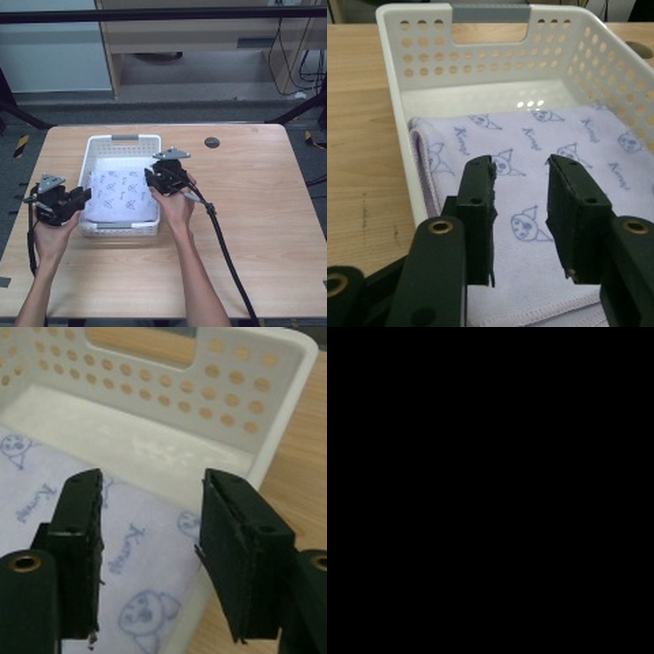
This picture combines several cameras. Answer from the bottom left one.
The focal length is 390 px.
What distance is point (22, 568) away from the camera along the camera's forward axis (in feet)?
0.221

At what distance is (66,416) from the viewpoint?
0.279 metres

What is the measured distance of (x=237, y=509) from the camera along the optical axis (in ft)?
0.281

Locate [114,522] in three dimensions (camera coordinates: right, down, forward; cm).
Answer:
(-2.5, 1.6, 18.9)

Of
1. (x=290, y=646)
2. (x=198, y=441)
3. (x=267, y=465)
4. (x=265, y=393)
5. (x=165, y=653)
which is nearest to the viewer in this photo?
(x=290, y=646)

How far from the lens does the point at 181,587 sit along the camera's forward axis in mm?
163

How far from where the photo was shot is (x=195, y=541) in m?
0.176

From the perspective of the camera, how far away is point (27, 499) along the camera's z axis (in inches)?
7.81

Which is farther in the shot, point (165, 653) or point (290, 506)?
point (290, 506)

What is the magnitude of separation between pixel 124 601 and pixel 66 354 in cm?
18.8

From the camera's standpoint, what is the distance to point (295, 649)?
73 millimetres

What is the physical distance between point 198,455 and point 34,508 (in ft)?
0.374

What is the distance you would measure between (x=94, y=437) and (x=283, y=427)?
145 mm

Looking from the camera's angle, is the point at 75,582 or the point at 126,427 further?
the point at 126,427

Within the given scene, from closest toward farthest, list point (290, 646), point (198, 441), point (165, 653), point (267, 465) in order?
point (290, 646), point (165, 653), point (267, 465), point (198, 441)

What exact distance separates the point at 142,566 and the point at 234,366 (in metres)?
0.125

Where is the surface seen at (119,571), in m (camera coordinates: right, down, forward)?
(-0.020, 0.036, 0.172)

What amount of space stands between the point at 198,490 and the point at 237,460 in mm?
37

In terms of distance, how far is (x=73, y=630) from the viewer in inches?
3.14

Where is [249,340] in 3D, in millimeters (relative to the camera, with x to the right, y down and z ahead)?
(45, -80, 207)

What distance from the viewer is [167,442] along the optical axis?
0.263 metres

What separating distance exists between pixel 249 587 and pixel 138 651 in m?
0.085

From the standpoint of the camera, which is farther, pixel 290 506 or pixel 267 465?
pixel 290 506
